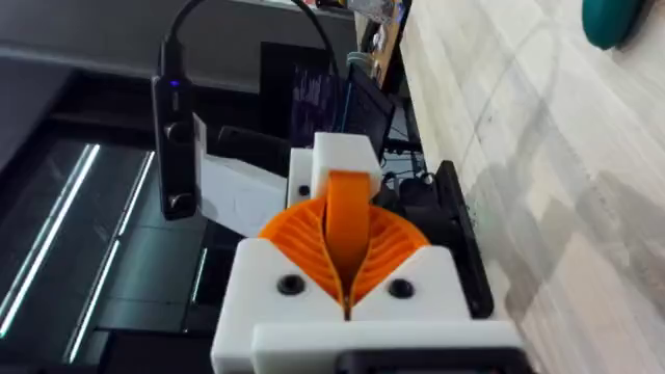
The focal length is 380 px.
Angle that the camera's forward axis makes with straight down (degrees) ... 84
